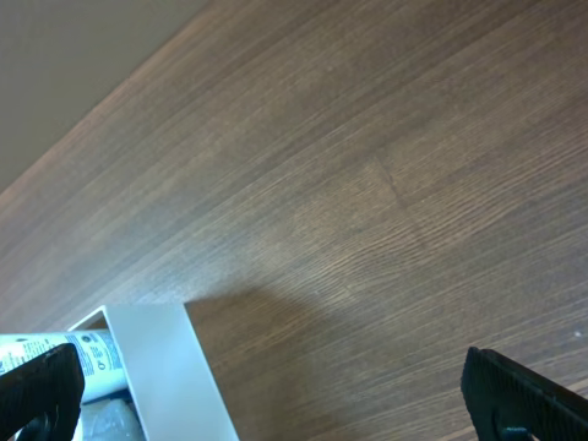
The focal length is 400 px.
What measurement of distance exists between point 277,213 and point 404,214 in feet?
0.392

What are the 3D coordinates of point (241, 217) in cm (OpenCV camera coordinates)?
(-5.3, -0.3, 40.1)

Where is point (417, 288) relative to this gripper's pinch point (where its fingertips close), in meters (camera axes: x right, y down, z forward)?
(0.103, 0.021, 0.231)

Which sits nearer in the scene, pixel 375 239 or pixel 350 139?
pixel 375 239

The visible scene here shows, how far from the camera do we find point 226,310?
1.279ft

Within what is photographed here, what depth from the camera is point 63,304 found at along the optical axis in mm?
479

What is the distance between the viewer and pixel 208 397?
354 millimetres

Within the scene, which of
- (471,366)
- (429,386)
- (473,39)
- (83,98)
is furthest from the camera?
(83,98)

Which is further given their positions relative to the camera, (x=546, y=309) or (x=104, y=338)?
(x=104, y=338)

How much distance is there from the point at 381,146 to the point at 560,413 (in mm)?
310

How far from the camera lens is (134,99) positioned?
19.45 inches

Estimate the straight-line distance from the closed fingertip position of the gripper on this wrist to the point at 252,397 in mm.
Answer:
299

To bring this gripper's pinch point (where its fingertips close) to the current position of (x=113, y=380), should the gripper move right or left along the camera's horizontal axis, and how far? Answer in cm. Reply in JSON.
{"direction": "left", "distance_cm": 13.8}

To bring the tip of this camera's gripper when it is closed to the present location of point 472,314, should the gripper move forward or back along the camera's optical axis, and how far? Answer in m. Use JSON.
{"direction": "forward", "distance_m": 0.212}

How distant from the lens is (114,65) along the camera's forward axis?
0.484 meters

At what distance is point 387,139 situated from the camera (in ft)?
1.173

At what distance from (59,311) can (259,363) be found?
0.281m

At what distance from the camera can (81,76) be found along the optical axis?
477 mm

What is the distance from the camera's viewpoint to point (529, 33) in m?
0.327

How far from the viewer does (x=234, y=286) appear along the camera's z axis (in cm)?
39.1

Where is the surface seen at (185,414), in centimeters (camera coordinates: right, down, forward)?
(-8.8, 15.7, 31.8)

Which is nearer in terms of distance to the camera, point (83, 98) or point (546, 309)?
point (546, 309)

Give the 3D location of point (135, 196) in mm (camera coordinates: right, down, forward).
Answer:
(-187, -28, 463)

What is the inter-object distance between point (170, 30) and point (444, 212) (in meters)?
0.385

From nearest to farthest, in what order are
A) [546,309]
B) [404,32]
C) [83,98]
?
[546,309] < [404,32] < [83,98]

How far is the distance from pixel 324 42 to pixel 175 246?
0.864ft

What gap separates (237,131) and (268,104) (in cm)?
4.4
